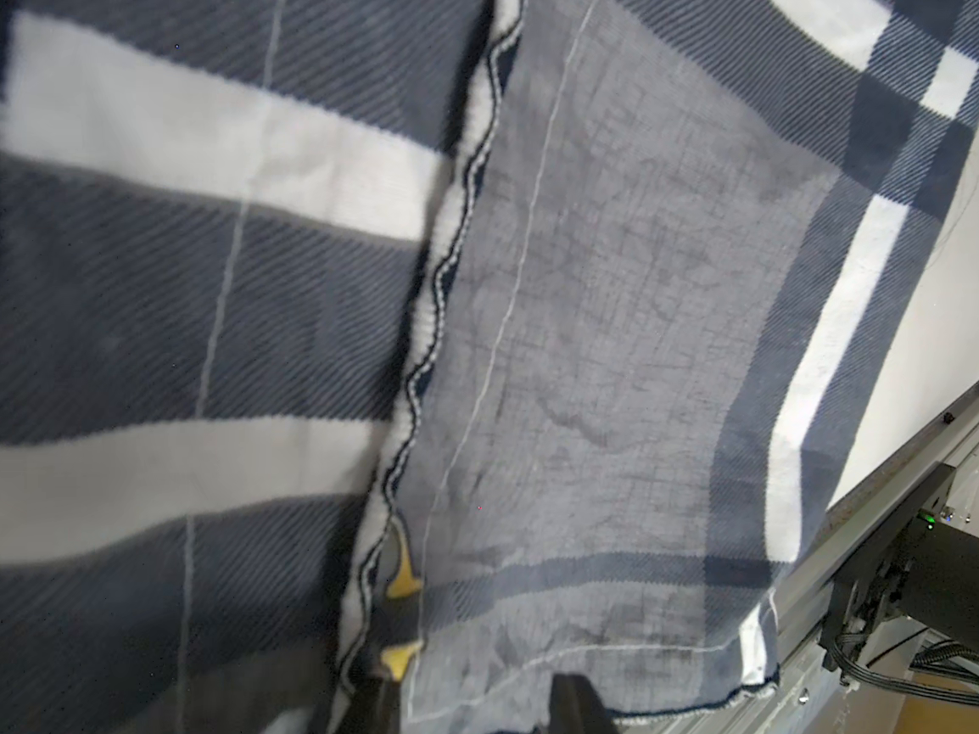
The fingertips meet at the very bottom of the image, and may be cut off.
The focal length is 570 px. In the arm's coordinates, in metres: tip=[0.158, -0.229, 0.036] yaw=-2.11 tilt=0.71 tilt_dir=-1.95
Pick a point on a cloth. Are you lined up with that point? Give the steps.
Cloth: at (446, 196)
Going straight down, the gripper lands at: (409, 621)
Error right in the image ≈ 0.009 m
Error up in the image ≈ 0.074 m
Image right, in the arm's axes = (cos(yaw), sin(yaw)) = (cos(-2.11), sin(-2.11)) = (-0.513, -0.858)
Image up, in the arm's axes = (-sin(yaw), cos(yaw)) = (0.858, -0.513)
Move = error right × image right + error up × image up = 0.009 × (-0.513, -0.858) + 0.074 × (0.858, -0.513) = (0.059, -0.046) m
New position = tip + move = (0.158, -0.229) + (0.059, -0.046) = (0.217, -0.275) m
Distance to move = √(0.059² + (-0.046)²) = 0.075 m
Lined up (within 0.02 m)? 0.075 ≥ 0.02, so no
